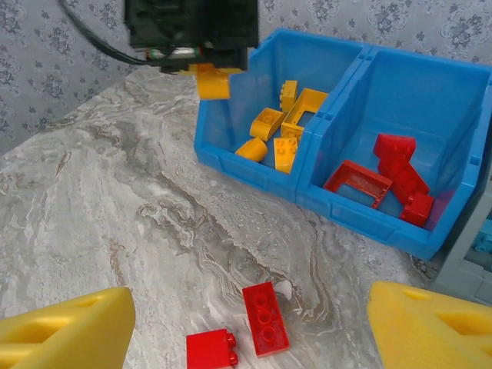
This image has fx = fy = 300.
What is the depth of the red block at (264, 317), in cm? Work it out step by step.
Actual size ≈ 6.3 cm
Opposite edges: (256, 285), (273, 352)
Size in pixels = √((273 - 256)² + (352 - 285)²) = 69 px
Distance from the camera = focal length · actual size / size in pixels = 300 · 6.3 / 69 = 27.4 cm
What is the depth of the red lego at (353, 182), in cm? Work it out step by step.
Actual size ≈ 6.6 cm
Opposite edges: (334, 173), (384, 196)
Size in pixels = √((384 - 334)² + (196 - 173)²) = 55 px
Distance from the camera = focal length · actual size / size in pixels = 300 · 6.6 / 55 = 36.0 cm
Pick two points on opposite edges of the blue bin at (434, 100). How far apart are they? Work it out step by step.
Actual size ≈ 15.2 cm
Opposite edges: (327, 111), (478, 172)
Size in pixels = √((478 - 327)² + (172 - 111)²) = 163 px
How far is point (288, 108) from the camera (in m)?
0.498
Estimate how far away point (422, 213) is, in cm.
33.0
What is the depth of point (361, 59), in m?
0.392
